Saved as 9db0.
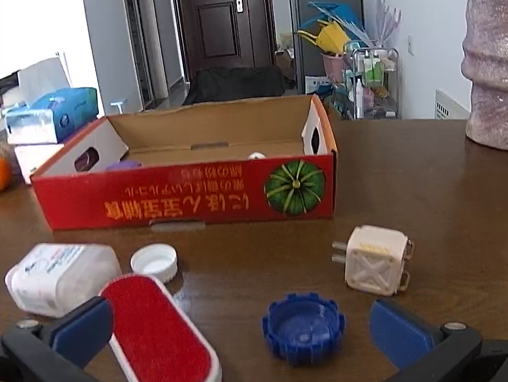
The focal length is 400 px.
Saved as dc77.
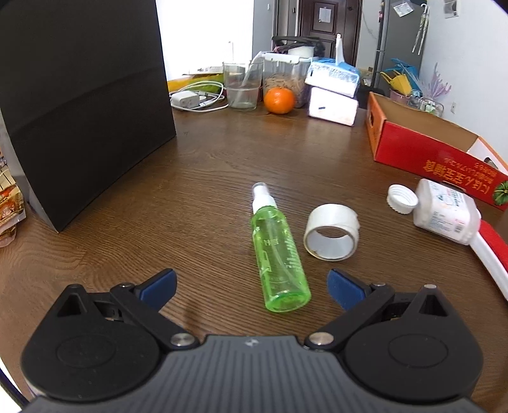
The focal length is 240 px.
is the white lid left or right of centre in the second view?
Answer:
Right
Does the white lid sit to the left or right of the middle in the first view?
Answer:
Left
